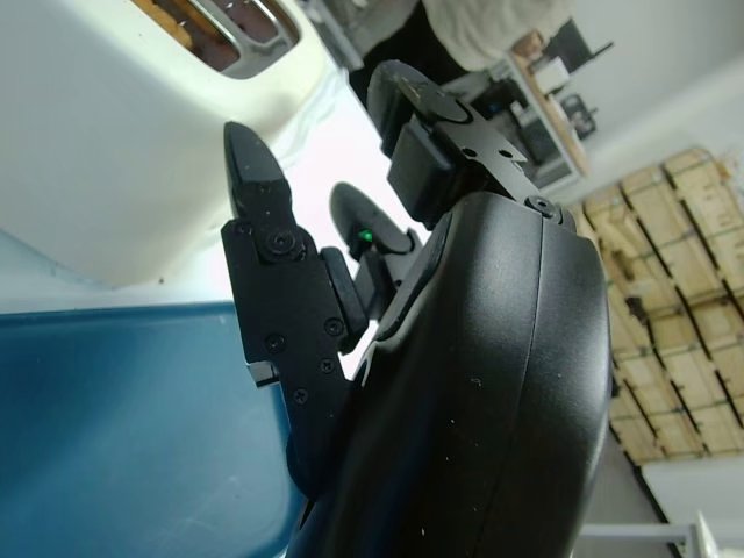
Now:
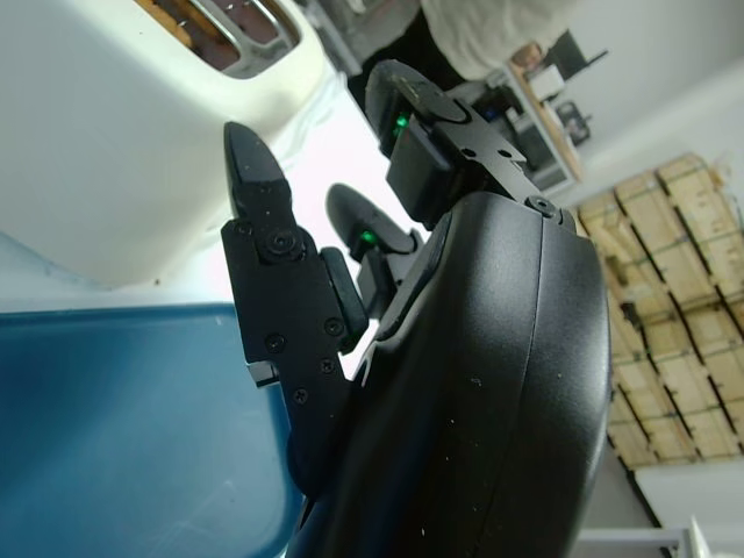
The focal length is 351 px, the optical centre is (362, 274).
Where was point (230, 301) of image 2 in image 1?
[231, 300]
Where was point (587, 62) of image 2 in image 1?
[592, 54]
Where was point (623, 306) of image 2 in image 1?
[629, 300]
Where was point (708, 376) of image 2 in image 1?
[715, 371]
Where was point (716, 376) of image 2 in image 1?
[724, 371]
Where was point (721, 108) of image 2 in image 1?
[728, 100]
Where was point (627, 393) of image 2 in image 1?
[633, 388]
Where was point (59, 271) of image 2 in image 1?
[64, 271]
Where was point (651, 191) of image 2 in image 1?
[657, 184]
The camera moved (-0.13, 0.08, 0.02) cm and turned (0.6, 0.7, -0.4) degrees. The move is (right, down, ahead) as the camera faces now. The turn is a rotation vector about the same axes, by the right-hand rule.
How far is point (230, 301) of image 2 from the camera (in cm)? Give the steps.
Same point in image 1: (231, 300)
Lens distortion: small
With the camera's turn undone = (231, 300) rotated by (-0.6, -0.7, 0.4) degrees = (226, 303)
Shift in x = 226 − 230 = -4 px, too small to triangulate
Estimated depth ≈ 26.5 cm
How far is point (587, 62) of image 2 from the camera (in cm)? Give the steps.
Same point in image 1: (592, 54)
Lens distortion: small
With the camera's turn undone = (592, 54) rotated by (-0.6, -0.7, 0.4) degrees = (586, 62)
Shift in x = 586 − 587 = -1 px, too small to triangulate
Estimated depth ≈ 312.4 cm
